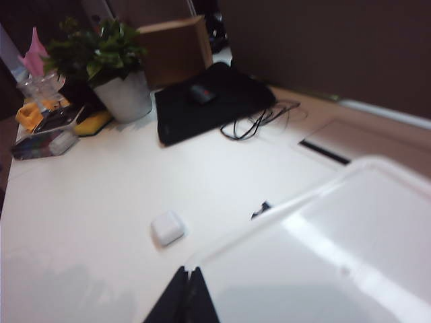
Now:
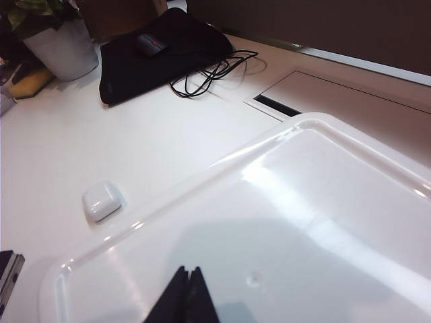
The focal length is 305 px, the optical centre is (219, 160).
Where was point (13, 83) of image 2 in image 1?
[77, 123]
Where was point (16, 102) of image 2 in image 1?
[79, 139]
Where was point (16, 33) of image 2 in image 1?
[89, 82]
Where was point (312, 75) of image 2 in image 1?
[351, 124]
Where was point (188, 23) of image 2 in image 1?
[234, 77]
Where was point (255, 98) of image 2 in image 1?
[300, 143]
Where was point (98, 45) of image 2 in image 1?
[153, 92]
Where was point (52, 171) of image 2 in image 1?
[119, 200]
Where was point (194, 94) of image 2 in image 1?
[243, 138]
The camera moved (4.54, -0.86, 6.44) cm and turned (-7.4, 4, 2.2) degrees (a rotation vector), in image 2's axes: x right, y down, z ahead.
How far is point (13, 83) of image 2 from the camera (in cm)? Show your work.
In image 1: (77, 123)
Lens distortion: small
Without the rotation = (77, 123) rotated by (7.4, -4, -2.2) degrees = (44, 86)
Disparity in x = 44 - 13 = 31 px
Pixels from centre = 44 - 219 = -175 px
Depth = (focal length × move right - pixels from centre × move ahead) / disparity = (305 × 4.54 - (-175) × 6.44) / 31 = (1384.7 - (-1127)) / 31 = 2511.7 / 31 = 81.0 cm
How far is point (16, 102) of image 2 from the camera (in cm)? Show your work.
In image 1: (79, 139)
Lens distortion: small
Without the rotation = (79, 139) rotated by (7.4, -4, -2.2) degrees = (48, 103)
Disparity in x = 48 - 16 = 32 px
Pixels from centre = 48 - 219 = -171 px
Depth = (focal length × move right - pixels from centre × move ahead) / disparity = (305 × 4.54 - (-171) × 6.44) / 32 = (1384.7 - (-1101.24)) / 32 = 2485.94 / 32 = 77.7 cm
